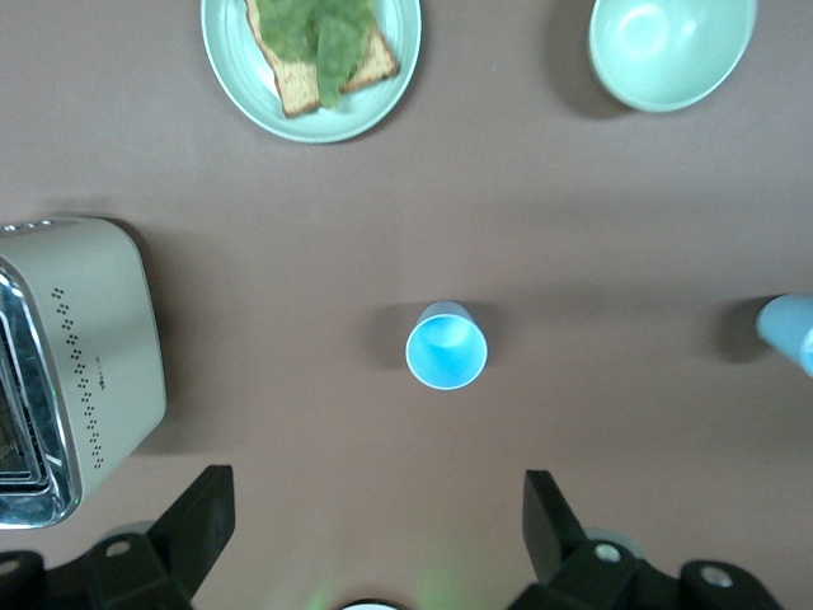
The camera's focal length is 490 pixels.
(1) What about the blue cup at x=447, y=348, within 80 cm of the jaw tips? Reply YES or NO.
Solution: YES
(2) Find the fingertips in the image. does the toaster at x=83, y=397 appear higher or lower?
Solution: higher
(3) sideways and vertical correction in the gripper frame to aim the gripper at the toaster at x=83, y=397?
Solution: left: 27.1 cm and down: 3.4 cm
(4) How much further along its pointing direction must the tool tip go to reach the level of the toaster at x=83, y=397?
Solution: 25.2 cm
